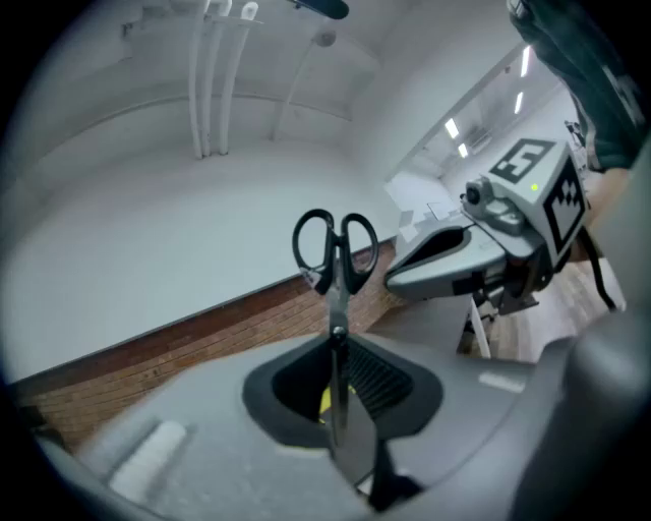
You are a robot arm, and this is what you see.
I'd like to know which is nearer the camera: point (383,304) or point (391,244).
Point (383,304).
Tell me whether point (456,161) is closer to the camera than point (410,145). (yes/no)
No.
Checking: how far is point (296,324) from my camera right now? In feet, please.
3.4 feet.
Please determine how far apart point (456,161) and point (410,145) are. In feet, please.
17.5 feet.
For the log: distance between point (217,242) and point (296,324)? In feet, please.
2.6 feet.
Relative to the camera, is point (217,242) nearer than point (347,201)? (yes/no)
Yes.
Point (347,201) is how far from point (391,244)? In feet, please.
2.7 feet.
